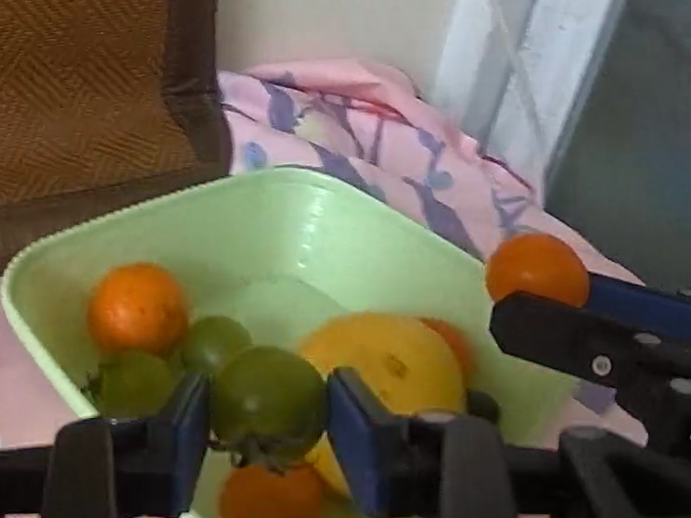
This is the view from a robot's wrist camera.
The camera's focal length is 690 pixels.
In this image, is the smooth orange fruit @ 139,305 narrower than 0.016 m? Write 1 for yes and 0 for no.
0

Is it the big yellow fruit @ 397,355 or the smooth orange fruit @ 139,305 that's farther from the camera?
The smooth orange fruit

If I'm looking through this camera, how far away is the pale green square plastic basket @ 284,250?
0.337 m

